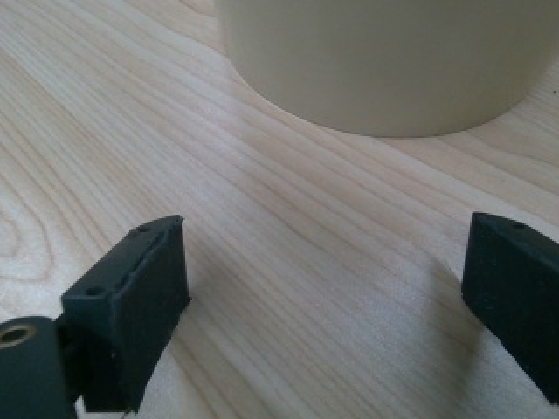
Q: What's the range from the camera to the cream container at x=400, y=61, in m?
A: 0.102m
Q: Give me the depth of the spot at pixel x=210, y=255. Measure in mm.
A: 110mm
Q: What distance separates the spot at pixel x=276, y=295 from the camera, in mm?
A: 104mm
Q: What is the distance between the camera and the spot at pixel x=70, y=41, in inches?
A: 6.3in
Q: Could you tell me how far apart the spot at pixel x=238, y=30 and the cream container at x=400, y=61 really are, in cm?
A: 5.6cm
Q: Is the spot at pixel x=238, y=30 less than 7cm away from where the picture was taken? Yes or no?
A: no
